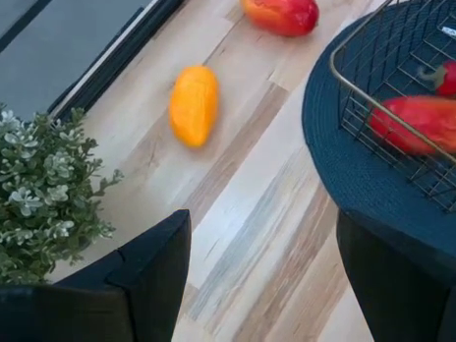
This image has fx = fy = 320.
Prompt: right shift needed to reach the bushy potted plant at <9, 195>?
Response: No

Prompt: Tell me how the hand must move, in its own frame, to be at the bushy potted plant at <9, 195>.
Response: 175 mm to the left, 42 mm down and 113 mm forward

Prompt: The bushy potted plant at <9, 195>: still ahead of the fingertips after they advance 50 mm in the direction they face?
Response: Yes

